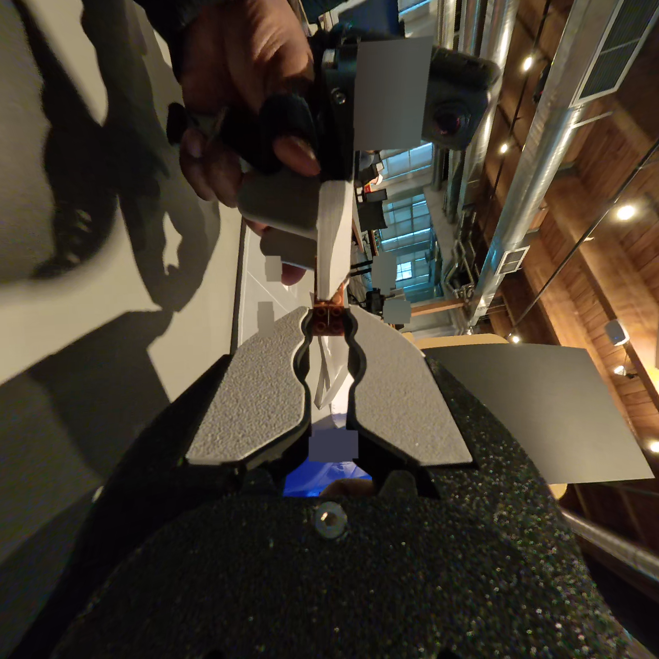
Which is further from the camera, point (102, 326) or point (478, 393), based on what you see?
point (478, 393)

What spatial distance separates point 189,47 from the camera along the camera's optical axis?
0.161m

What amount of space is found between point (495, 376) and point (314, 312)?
609 mm

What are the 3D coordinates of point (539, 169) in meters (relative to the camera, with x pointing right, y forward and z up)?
(2.250, 2.964, 1.716)

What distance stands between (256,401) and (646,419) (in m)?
4.772

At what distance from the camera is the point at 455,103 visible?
0.545ft

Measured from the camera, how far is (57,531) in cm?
10.2

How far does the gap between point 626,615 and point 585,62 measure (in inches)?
200.82

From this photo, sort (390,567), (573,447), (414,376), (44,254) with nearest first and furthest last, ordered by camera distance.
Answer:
1. (390,567)
2. (414,376)
3. (44,254)
4. (573,447)

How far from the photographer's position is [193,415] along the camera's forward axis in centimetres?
7.3

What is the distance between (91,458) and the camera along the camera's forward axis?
0.381 ft

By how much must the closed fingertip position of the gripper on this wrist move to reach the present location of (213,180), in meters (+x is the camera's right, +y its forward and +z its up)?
(-0.070, 0.022, 0.080)

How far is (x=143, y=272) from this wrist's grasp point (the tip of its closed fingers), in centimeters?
11.0

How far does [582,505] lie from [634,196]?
14.171 feet

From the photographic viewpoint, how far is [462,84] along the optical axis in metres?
0.158

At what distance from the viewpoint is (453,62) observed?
159mm

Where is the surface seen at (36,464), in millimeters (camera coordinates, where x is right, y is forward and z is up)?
(-105, 100, -49)

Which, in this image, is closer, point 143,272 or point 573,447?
point 143,272

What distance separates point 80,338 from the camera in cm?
12.1

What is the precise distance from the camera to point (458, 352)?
639 mm

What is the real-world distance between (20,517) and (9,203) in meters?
0.114

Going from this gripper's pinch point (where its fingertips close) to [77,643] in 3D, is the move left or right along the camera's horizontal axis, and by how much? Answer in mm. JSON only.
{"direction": "left", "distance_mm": 34}

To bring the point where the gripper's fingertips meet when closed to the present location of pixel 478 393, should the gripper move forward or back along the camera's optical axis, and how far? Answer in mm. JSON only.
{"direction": "forward", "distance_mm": 445}

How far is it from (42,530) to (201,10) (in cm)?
26.0

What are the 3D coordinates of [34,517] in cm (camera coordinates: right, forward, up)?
(-10.3, 9.6, -6.5)

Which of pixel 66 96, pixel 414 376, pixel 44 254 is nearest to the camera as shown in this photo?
pixel 414 376

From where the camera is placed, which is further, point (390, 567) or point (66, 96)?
point (66, 96)
